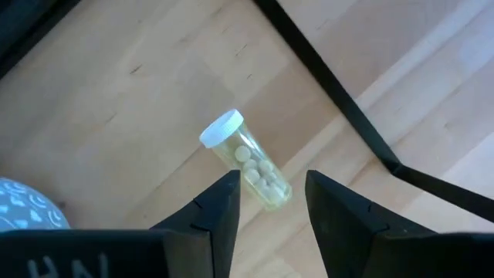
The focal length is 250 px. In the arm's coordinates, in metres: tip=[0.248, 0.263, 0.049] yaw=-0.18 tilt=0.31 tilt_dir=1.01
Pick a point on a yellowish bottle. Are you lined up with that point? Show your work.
Yellowish bottle: pixel (246, 161)
Spot straight below the gripper: (258, 169)
Gap right in the image ≈ -0.008 m
Gap up in the image ≈ 0.006 m
Image right, in the arm's axes = (cos(yaw), sin(yaw)) = (cos(-0.18), sin(-0.18)) = (0.984, -0.179)
Image up, in the arm's axes = (-sin(yaw), cos(yaw)) = (0.179, 0.984)
Move = gap right × image right + gap up × image up = -0.008 × (0.984, -0.179) + 0.006 × (0.179, 0.984) = (-0.007, 0.007) m
Target = tip + move = (0.248, 0.263) + (-0.007, 0.007) = (0.241, 0.270) m
Distance to move = √((-0.007)² + 0.007²) = 0.010 m
Lined up (within 0.02 m)? 0.010 < 0.02, so yes
